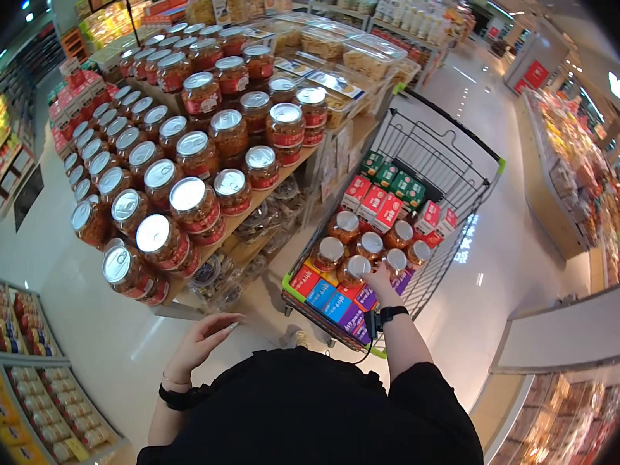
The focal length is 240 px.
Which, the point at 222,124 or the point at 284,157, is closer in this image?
the point at 222,124

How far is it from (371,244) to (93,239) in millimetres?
888

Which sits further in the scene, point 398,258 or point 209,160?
point 398,258

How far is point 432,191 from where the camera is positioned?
3.026 ft

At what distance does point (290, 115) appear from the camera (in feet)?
1.97

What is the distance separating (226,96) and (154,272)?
546 millimetres

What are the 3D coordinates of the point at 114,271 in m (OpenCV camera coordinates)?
(-0.404, 0.078, 0.366)

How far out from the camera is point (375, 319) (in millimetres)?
517

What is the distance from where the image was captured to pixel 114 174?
43.7cm

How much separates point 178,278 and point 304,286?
1.382 feet

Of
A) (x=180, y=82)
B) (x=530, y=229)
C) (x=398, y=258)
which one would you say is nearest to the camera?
(x=180, y=82)

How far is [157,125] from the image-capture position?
0.56 meters

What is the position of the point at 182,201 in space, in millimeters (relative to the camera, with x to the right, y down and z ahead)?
(-266, -67, 447)

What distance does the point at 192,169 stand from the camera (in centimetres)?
53.3

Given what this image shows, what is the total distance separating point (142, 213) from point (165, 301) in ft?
0.82

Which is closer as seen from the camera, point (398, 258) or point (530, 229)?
point (398, 258)

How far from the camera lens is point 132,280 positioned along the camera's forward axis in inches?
15.47

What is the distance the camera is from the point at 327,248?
0.80 metres

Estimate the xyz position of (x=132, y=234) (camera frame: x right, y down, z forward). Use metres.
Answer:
(-0.411, 0.001, 0.440)

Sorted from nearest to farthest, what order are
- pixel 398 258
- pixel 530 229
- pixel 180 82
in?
pixel 180 82, pixel 398 258, pixel 530 229

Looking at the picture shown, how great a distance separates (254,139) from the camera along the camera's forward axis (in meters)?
0.69

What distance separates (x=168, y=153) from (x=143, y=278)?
0.33m

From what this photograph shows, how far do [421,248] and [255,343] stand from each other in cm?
101.7
